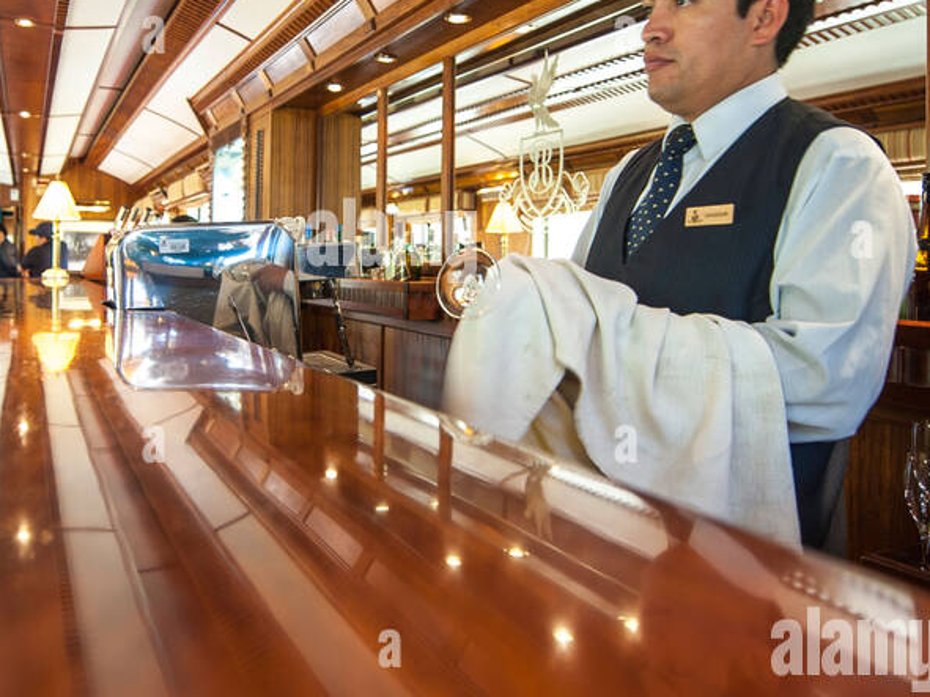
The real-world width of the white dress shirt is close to 0.41 metres.
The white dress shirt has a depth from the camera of 1.20 metres.
